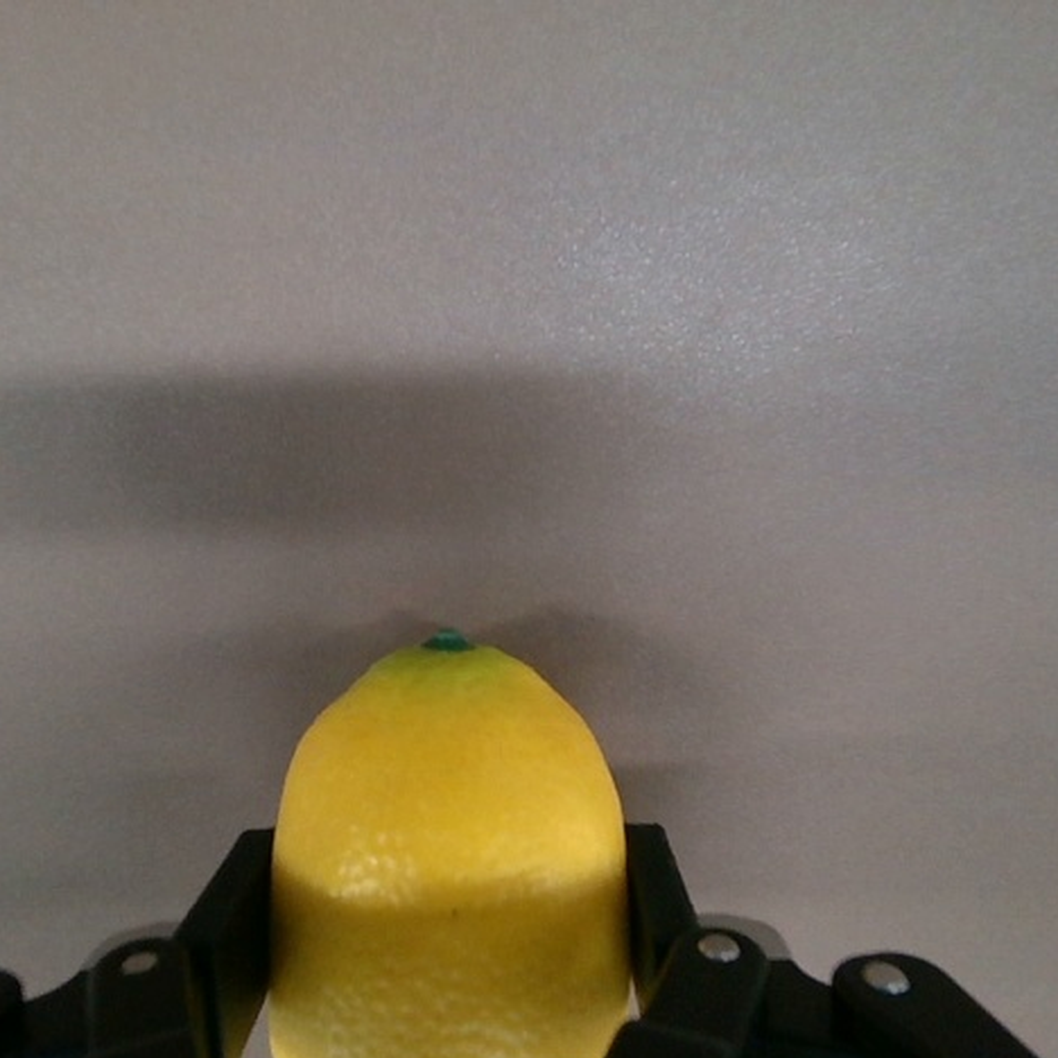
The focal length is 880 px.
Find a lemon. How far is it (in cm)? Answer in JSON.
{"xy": [451, 939], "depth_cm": 12.0}
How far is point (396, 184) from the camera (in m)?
0.159
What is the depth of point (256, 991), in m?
0.137
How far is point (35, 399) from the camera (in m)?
0.168
